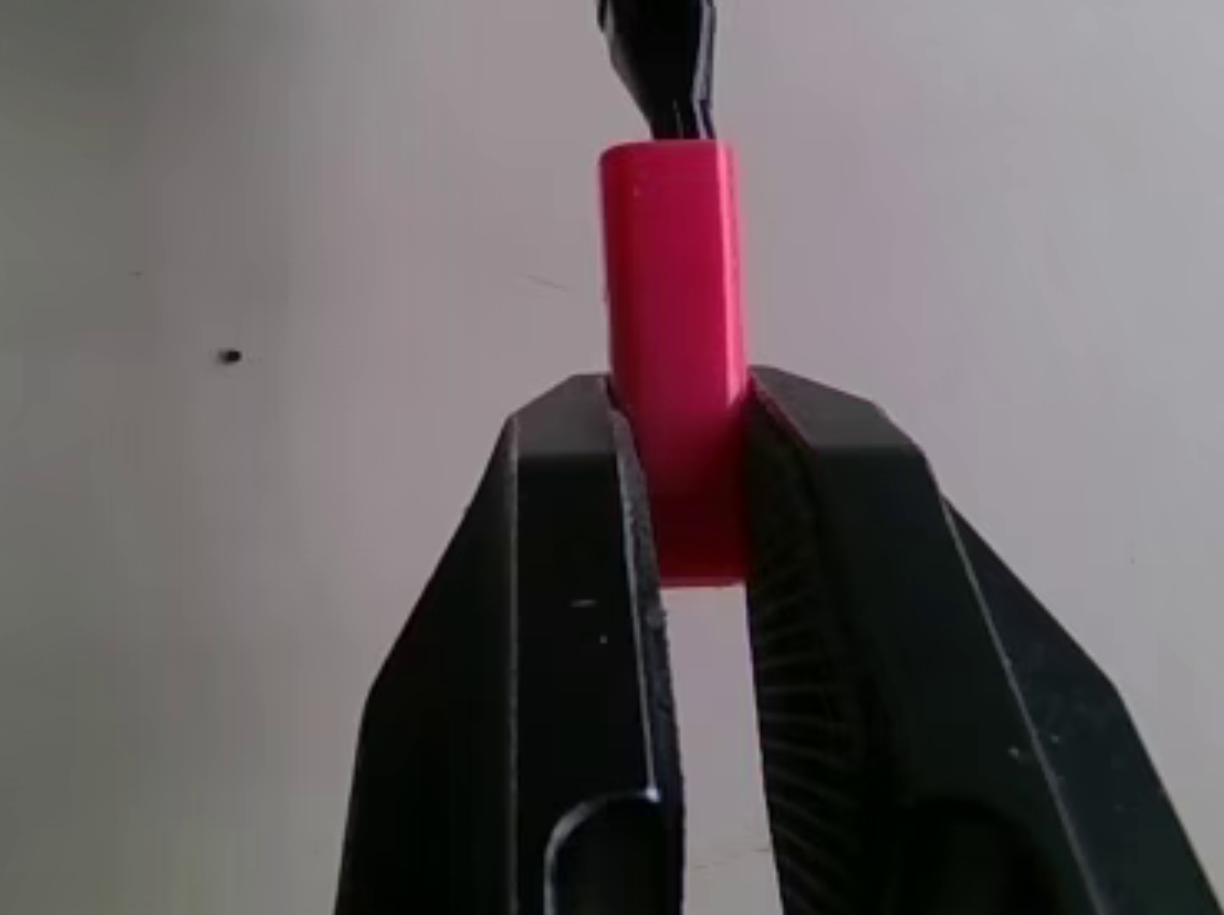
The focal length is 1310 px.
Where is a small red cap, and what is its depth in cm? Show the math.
Pixel: (668, 319)
Edge pixels: (667, 140), (690, 583)
Apparent size = sqrt((690 - 667)**2 + (583 - 140)**2) = 444 px
Physical size ~ 3.3 cm
Distance = focal length * physical size / apparent size = 1310 * 3.3 / 444 = 9.7 cm
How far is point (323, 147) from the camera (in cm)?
15.8
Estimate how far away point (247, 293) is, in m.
0.149
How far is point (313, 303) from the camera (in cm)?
15.0
